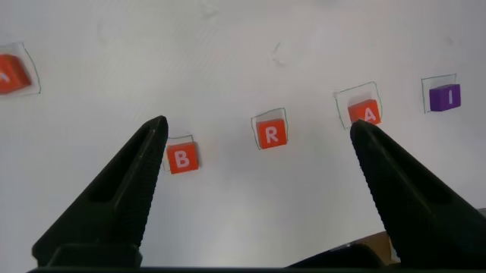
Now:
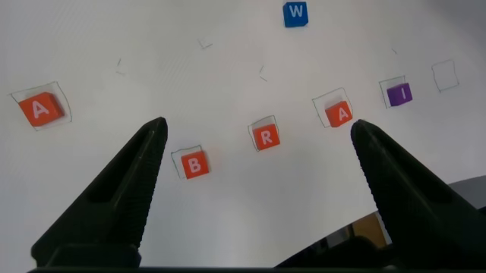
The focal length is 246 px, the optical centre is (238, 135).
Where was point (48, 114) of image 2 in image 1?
[9, 83]
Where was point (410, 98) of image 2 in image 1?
[458, 104]
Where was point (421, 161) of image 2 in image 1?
[455, 180]
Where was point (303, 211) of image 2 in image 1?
[304, 221]
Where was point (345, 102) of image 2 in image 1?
[374, 101]
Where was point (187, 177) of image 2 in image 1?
[172, 171]
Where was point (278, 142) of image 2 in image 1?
[285, 142]
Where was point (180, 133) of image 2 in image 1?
[169, 118]
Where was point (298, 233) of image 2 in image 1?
[294, 244]
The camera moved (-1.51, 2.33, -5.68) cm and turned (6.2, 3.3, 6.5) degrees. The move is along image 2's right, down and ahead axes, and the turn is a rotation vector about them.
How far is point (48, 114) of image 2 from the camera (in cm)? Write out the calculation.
Same point in image 1: (9, 83)
Lens distortion: small
Without the rotation = (9, 83) rotated by (-6.2, -3.3, -6.5) degrees = (-19, 136)
Disparity in x = -19 − 48 = -67 px
Pixels from centre = -19 − 238 = -257 px
Depth = (focal length × move right − pixels from centre × move ahead) ÷ disparity = (246 × (-1.51) − (-257) × (-5.68)) ÷ (-67) = (-371.46 − 1459.76) ÷ (-67) = -1831.22 ÷ (-67) = 27.3 cm
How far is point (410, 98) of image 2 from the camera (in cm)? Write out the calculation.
Same point in image 1: (458, 104)
Lens distortion: small
Without the rotation = (458, 104) rotated by (-6.2, -3.3, -6.5) degrees = (428, 109)
Disparity in x = 428 − 410 = 18 px
Pixels from centre = 428 − 238 = 190 px
Depth = (focal length × move right − pixels from centre × move ahead) ÷ disparity = (246 × (-1.51) − 190 × (-5.68)) ÷ 18 = (-371.46 − (-1079.2)) ÷ 18 = 707.74 ÷ 18 = 39.3 cm
